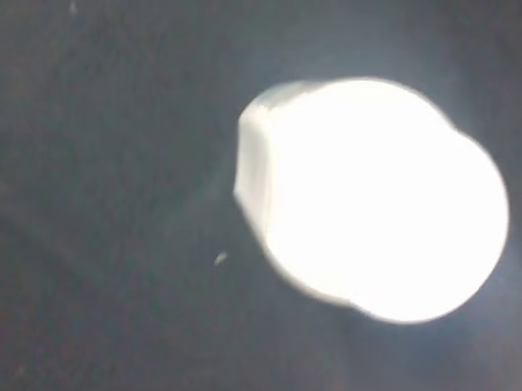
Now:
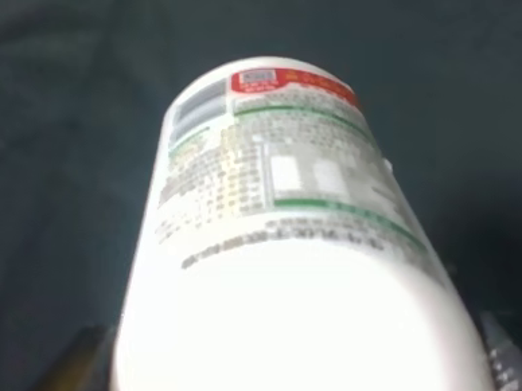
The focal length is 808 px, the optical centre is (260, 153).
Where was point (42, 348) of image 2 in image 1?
out of view
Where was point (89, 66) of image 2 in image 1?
out of view
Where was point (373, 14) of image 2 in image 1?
out of view
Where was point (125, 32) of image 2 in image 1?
out of view
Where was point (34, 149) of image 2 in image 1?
out of view
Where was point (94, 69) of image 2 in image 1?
out of view
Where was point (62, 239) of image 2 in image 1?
out of view
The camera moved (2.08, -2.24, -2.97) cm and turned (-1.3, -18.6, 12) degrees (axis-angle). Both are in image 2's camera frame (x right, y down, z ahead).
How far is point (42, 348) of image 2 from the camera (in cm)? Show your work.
Match in image 1: out of view, so can't triangulate
Depth by eye: about 37.0 cm
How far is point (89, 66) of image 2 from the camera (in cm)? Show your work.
Match in image 1: out of view, so can't triangulate
Depth by eye: about 35.2 cm
